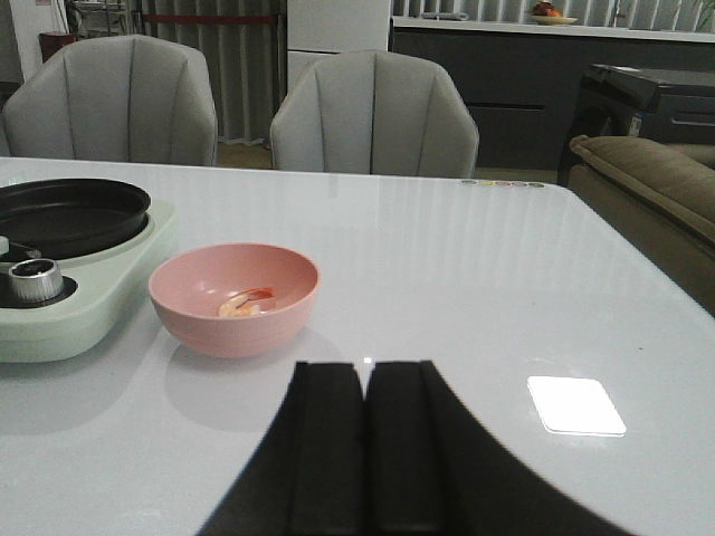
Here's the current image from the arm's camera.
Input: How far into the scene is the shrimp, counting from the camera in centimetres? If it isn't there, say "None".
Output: 48.0 cm.
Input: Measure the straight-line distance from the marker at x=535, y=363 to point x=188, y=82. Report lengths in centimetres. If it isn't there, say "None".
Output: None
